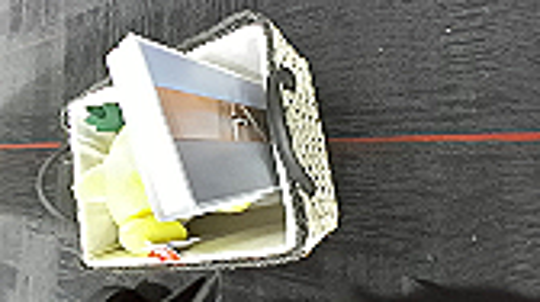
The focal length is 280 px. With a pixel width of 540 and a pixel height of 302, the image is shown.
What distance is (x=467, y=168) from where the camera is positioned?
36.4cm

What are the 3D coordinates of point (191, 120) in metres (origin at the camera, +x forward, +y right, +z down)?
(0.265, -0.067, -0.031)

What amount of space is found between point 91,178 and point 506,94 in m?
0.576

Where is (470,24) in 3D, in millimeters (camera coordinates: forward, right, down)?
(372, 279, -173)

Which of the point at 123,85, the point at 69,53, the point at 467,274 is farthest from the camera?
the point at 69,53

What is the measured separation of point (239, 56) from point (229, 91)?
0.242ft

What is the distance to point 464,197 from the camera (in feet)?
1.193

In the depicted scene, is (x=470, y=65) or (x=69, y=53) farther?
(x=69, y=53)

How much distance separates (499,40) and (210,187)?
1.336 ft

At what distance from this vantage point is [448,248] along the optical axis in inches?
14.49

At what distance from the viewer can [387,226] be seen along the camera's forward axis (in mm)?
403

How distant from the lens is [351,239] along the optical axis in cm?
42.3

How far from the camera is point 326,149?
0.448 m

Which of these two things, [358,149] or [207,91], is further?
[358,149]

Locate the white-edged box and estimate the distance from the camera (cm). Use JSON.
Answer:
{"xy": [194, 139], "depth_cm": 25.5}

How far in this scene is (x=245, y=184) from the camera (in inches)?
11.26

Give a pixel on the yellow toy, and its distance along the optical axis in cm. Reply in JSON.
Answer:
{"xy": [130, 194], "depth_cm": 36.5}

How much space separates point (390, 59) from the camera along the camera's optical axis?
0.415 metres

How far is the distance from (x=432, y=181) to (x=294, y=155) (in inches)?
9.01
